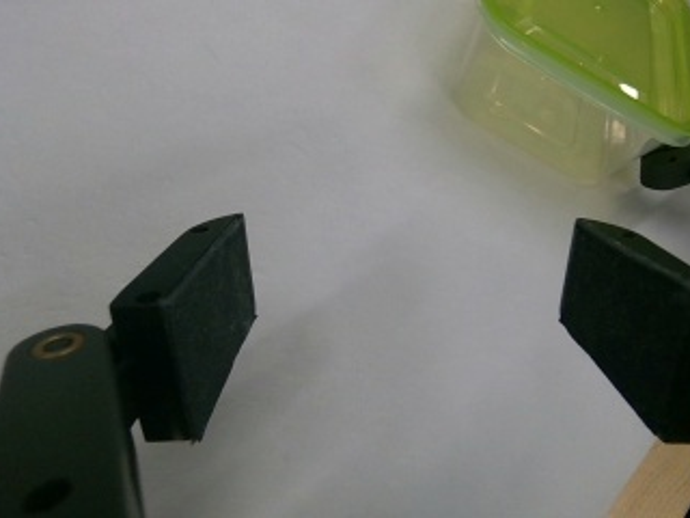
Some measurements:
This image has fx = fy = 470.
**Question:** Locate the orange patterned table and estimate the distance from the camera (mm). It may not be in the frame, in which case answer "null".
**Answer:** null

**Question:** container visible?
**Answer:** Yes.

